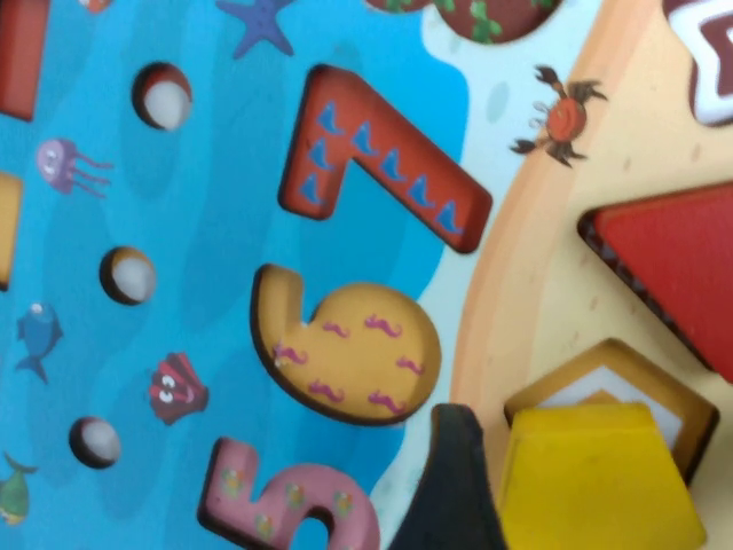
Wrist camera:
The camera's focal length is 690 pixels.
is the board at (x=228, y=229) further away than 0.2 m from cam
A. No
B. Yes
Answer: A.
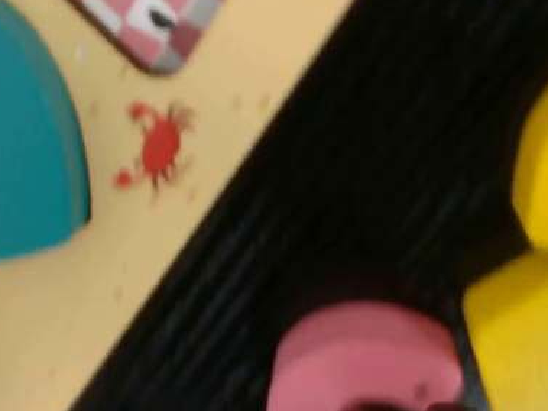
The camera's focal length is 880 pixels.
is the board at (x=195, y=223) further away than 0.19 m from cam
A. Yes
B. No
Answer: B.
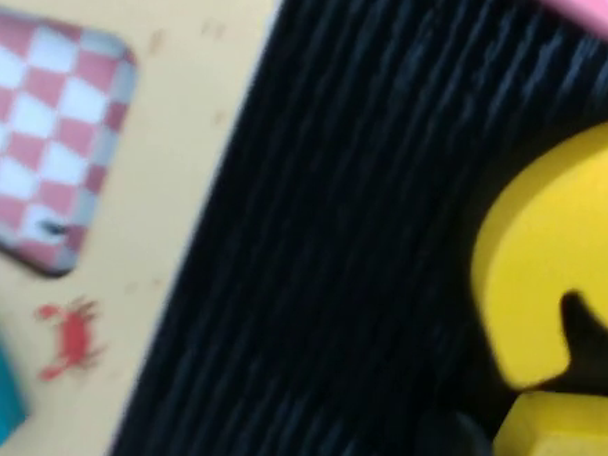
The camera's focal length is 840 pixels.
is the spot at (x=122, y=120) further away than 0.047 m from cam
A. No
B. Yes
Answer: B.
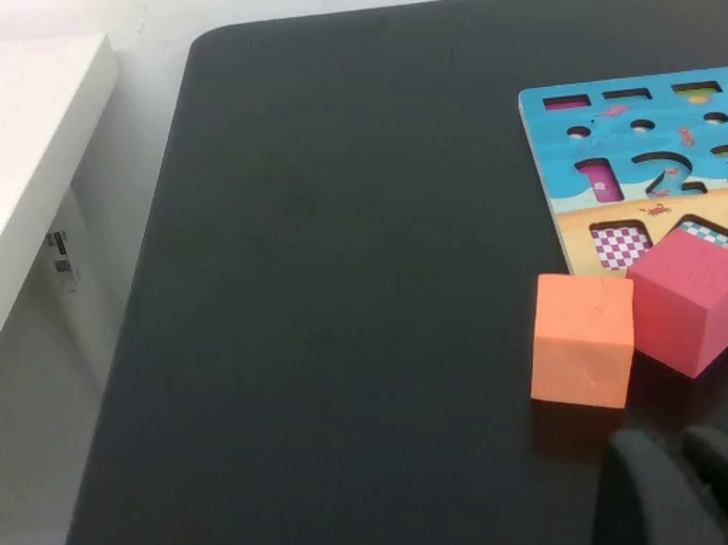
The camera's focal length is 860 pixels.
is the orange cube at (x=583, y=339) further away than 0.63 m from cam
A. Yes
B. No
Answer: B.
